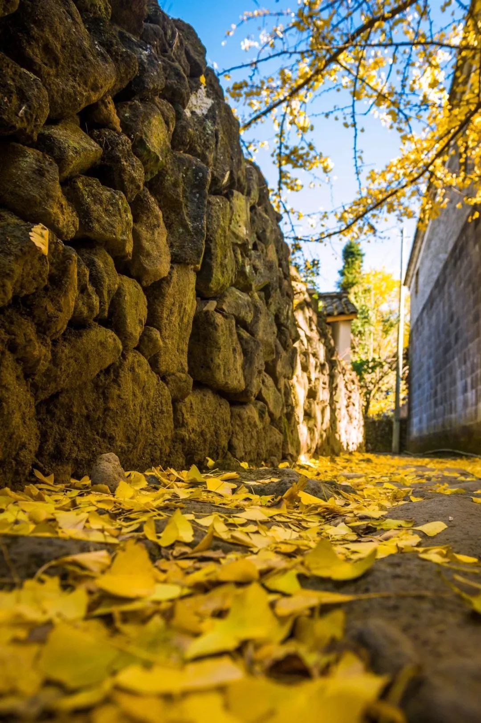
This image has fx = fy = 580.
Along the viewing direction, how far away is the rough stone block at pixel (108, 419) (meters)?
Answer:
approx. 1.73 m
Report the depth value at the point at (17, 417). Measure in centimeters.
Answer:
approx. 149 cm
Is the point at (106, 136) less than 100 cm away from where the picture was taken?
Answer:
no
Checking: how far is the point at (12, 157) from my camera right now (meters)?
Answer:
approx. 1.49 m
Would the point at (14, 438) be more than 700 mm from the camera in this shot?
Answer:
yes
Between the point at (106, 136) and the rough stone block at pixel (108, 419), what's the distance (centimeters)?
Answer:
approx. 86 cm
